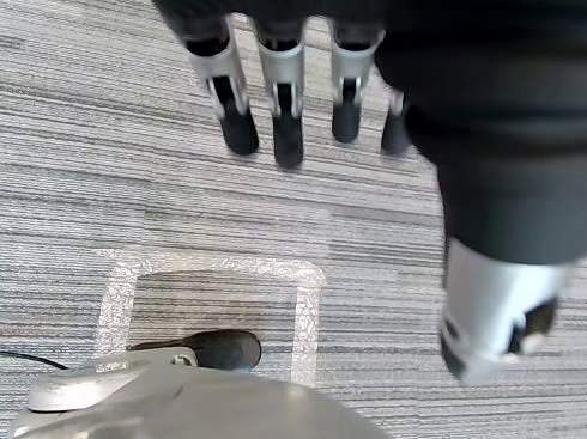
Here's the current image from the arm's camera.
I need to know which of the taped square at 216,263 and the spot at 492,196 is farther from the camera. taped square at 216,263
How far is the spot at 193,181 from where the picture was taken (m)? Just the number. 0.572
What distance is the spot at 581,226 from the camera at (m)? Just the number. 0.060
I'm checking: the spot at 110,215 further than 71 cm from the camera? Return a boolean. False
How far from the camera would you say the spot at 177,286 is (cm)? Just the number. 55.1
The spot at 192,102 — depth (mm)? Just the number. 587
